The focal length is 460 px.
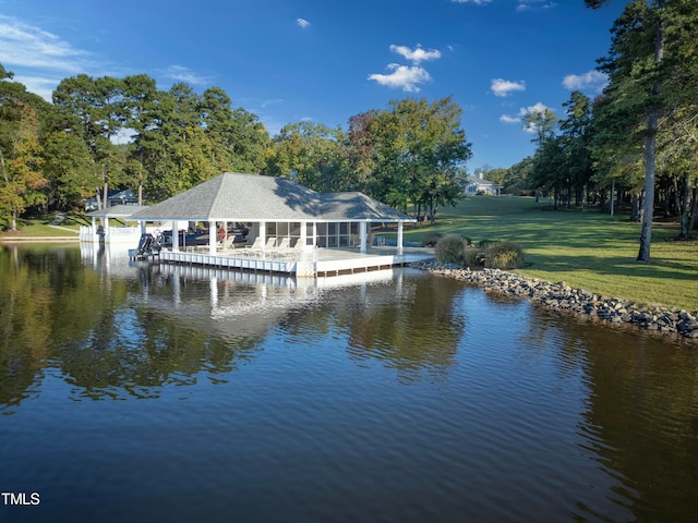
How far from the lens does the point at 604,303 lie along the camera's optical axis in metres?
17.2

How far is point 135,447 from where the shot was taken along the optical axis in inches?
292

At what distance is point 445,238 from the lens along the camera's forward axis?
101 ft

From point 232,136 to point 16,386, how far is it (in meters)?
69.8

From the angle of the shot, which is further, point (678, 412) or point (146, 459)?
point (678, 412)

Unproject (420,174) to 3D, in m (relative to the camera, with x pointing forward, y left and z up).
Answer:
(53.16, -8.19, 9.94)

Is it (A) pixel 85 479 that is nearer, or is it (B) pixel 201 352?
(A) pixel 85 479

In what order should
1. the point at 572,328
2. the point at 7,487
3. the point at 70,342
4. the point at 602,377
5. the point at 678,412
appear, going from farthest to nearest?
the point at 572,328
the point at 70,342
the point at 602,377
the point at 678,412
the point at 7,487

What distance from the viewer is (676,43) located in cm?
2017

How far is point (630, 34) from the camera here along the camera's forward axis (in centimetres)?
2438

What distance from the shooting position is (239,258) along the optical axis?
27.4m

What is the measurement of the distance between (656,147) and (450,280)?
39.8 feet

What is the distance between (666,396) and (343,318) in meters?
9.45

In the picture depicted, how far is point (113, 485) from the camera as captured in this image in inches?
253

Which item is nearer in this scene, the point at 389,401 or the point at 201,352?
the point at 389,401

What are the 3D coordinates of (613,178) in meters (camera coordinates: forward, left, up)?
(44.38, -25.32, 7.99)

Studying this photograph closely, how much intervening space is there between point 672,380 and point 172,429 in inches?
427

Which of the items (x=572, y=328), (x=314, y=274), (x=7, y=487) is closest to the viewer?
(x=7, y=487)

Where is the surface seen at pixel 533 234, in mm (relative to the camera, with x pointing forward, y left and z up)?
(39188, -15630, 2259)

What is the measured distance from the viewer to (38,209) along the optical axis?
6269 centimetres

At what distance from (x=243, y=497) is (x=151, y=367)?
19.5ft

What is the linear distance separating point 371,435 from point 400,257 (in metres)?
22.7

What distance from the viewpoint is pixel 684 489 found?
653 centimetres
